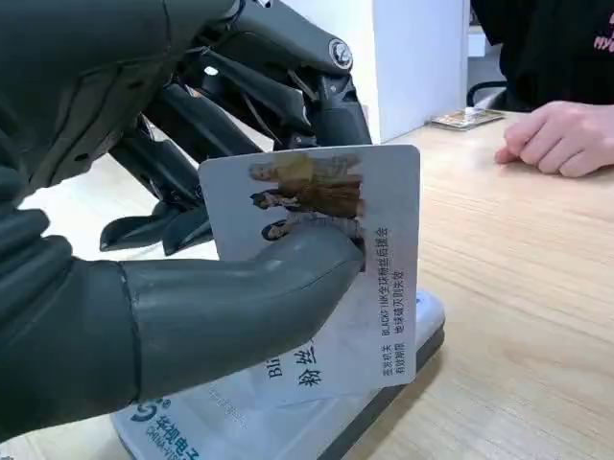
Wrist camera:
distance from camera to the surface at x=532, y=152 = 35.8 centimeters.
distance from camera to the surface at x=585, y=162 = 33.4 centimeters.
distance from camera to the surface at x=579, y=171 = 33.8 centimeters.
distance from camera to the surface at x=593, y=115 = 33.5 centimeters.
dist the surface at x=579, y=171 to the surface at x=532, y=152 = 4.0 centimeters.
